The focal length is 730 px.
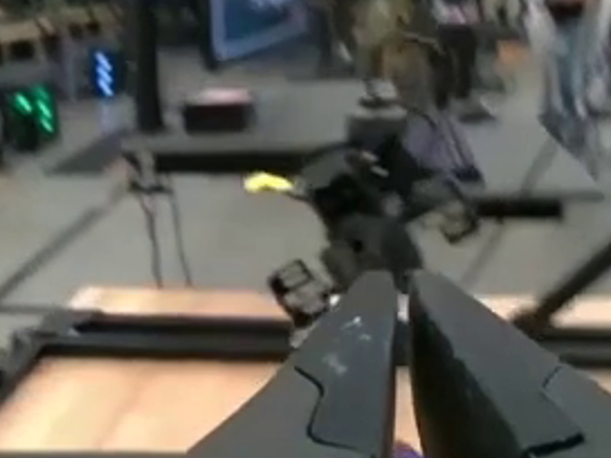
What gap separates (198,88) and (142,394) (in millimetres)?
658

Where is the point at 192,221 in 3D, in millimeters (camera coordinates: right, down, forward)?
(-562, -44, 3674)

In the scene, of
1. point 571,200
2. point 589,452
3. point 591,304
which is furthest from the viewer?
point 571,200

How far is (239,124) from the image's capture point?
4.025 feet

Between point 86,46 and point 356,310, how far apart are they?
594.5 cm

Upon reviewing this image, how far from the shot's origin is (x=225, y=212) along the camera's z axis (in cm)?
380.6

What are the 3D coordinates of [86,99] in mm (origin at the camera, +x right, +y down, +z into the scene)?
(-1747, -1040, 5846)

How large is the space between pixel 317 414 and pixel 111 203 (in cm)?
413.8

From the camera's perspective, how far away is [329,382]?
7.1 centimetres

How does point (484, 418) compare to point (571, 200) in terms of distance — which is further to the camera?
point (571, 200)

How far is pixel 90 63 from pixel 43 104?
70.3cm

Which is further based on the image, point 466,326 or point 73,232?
point 73,232

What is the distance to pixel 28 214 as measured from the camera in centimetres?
392.3

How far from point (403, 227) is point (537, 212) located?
1.996 ft

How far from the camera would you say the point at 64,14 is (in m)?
5.381

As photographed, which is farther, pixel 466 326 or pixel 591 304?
pixel 591 304

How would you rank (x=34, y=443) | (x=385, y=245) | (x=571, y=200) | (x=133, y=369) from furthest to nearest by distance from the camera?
(x=571, y=200)
(x=133, y=369)
(x=34, y=443)
(x=385, y=245)

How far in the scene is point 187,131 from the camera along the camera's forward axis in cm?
122.6

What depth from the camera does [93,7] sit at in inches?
217.53

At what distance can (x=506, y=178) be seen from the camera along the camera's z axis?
3.859 feet

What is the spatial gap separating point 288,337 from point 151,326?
16.3cm

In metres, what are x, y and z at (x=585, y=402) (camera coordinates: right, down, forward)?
(0.025, 0.016, 0.066)

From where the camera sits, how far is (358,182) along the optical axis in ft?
1.977
